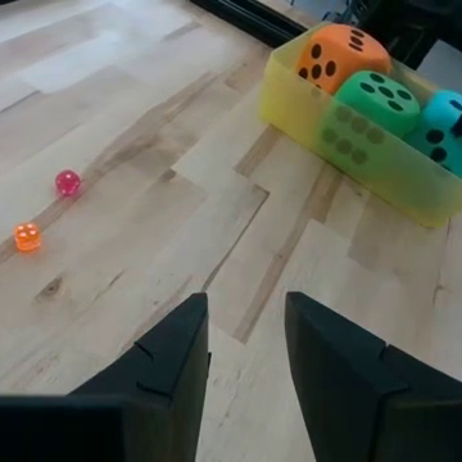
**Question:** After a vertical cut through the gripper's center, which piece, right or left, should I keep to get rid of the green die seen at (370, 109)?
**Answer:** Left

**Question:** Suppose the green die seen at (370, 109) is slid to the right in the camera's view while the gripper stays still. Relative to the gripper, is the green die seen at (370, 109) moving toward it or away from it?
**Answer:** Away from it

